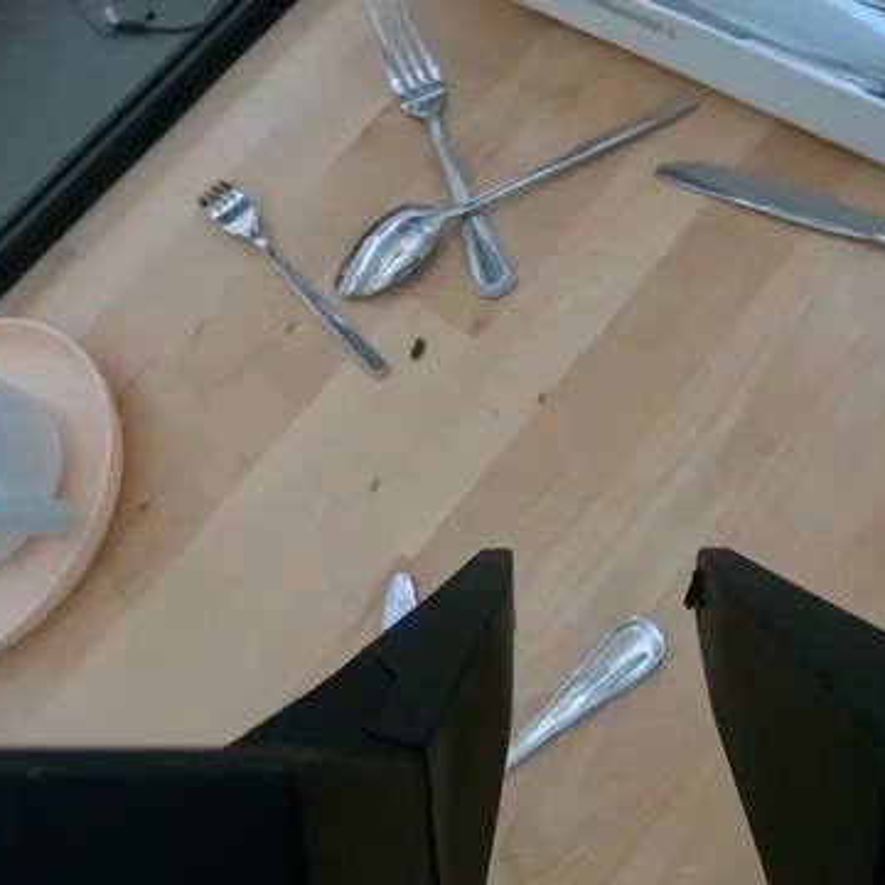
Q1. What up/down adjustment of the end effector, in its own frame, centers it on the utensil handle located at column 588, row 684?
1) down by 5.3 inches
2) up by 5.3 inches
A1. 1

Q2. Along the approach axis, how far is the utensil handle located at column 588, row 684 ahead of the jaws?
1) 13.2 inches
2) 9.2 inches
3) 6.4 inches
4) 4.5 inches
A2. 3

